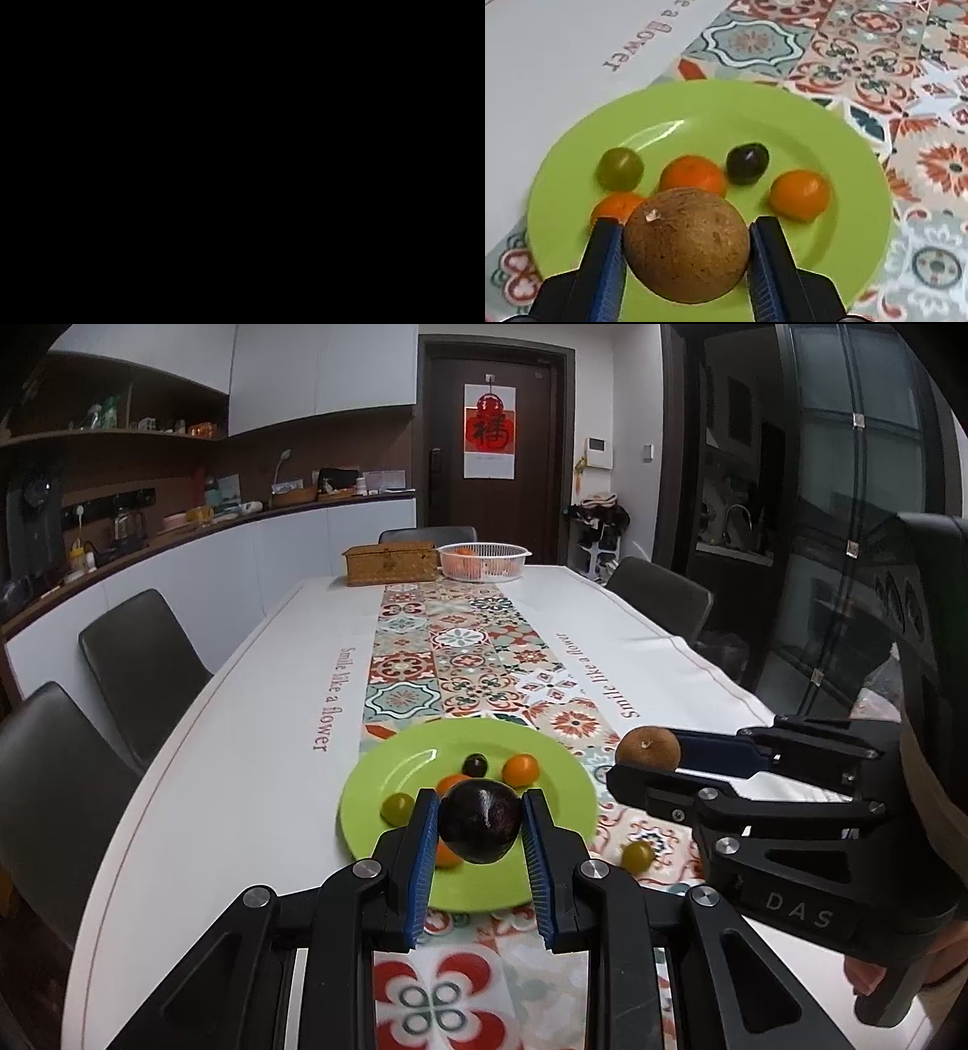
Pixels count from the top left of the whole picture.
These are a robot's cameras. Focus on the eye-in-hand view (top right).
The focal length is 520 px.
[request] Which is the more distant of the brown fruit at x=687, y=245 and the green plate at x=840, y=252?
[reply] green plate
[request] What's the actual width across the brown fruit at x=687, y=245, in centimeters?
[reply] 2.7
